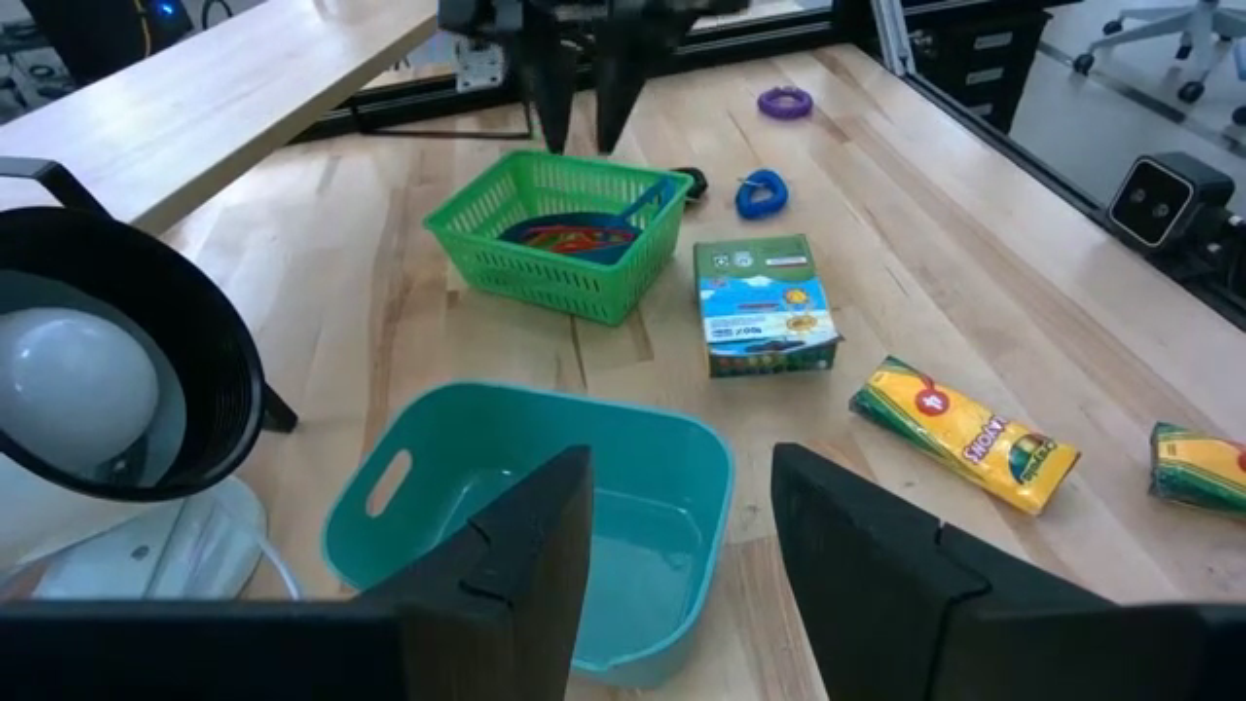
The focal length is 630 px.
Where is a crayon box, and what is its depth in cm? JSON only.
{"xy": [768, 324], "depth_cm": 35.1}
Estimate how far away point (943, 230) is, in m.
0.439
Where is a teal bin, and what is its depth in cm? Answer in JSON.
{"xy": [477, 431], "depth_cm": 30.8}
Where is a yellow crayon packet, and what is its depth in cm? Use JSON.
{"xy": [993, 448], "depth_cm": 28.6}
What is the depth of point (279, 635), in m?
0.034
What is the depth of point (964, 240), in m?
0.429
